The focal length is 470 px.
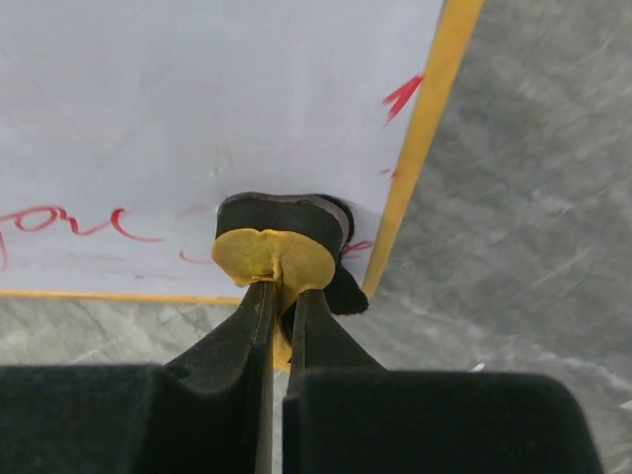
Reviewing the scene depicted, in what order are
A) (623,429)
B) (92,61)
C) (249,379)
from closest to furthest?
(249,379) < (92,61) < (623,429)

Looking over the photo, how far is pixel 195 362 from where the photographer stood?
0.078 meters

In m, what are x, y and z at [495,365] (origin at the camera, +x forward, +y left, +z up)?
(0.220, -0.084, -0.060)

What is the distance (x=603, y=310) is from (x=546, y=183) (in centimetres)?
6.5

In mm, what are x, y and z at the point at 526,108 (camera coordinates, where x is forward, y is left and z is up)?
(181, -82, 50)

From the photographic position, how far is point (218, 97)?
106 millimetres

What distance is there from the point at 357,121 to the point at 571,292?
0.149 metres

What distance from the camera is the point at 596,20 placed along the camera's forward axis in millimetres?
169

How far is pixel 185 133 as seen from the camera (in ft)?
0.376

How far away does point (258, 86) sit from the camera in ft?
0.338

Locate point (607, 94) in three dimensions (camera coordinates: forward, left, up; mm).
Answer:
(177, -112, 54)

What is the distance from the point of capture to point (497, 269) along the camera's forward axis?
8.04 inches

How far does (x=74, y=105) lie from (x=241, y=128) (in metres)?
0.040

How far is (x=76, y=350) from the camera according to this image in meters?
0.241

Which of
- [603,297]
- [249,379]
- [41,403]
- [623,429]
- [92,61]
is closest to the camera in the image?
[41,403]

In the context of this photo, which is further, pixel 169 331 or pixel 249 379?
pixel 169 331

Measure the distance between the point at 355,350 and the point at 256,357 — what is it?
18 millimetres

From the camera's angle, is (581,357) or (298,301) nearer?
(298,301)

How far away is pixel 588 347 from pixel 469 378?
8.48 inches

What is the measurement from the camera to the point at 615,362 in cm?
21.4

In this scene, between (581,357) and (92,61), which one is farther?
(581,357)

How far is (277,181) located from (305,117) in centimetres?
2.3

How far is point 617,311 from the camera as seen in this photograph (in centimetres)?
20.6
